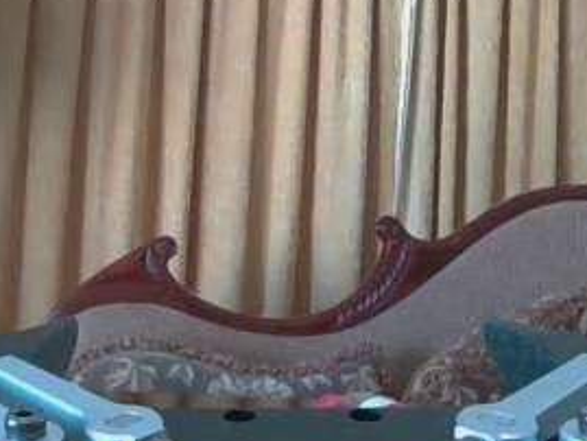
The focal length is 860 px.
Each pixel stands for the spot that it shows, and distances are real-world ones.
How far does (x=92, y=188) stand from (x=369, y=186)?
0.859 meters

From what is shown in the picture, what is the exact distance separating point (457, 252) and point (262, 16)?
0.990 meters

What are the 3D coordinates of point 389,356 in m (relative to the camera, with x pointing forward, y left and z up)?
(2.085, -0.223, -0.317)

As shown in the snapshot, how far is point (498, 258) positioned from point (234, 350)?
69.4 cm

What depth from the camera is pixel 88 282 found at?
2097 millimetres

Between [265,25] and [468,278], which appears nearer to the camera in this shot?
[468,278]

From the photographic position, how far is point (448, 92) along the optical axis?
2.742 m

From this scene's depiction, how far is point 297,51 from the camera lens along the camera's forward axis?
264.8 centimetres

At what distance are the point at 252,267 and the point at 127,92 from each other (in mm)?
660

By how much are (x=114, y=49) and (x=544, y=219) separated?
1348mm

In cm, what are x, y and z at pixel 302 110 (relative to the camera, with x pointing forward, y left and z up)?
(266.4, -2.5, 34.5)

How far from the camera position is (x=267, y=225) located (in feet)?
8.784

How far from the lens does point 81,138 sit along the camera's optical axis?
261.6 centimetres

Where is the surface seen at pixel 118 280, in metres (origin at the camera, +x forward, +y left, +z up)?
(2.080, 0.423, -0.143)

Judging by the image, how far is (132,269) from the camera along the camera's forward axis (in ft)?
6.834

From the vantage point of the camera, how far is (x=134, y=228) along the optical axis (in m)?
2.624

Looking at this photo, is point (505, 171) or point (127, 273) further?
point (505, 171)

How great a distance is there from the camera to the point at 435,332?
212.5 cm

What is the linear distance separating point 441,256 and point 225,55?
93.5cm

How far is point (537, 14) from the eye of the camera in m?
2.795
